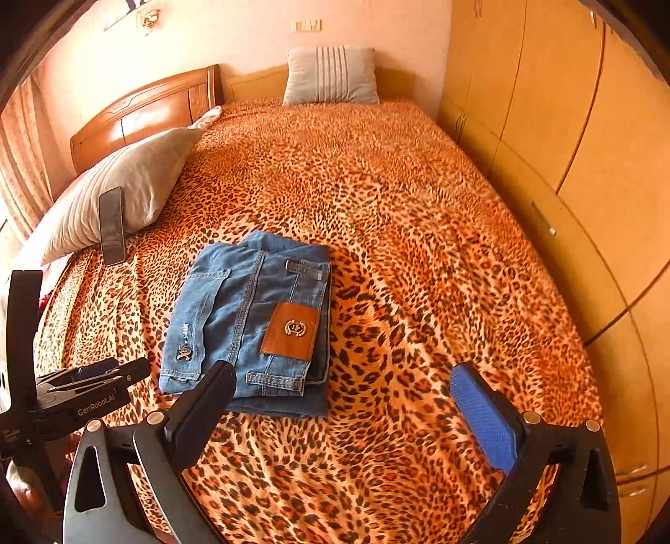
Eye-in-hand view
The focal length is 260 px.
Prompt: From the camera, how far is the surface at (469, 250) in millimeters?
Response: 418 mm

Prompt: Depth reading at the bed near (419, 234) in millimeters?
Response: 436 mm

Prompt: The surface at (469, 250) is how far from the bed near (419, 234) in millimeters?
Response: 97 mm

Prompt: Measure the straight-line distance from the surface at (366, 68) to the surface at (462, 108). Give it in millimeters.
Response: 567 mm

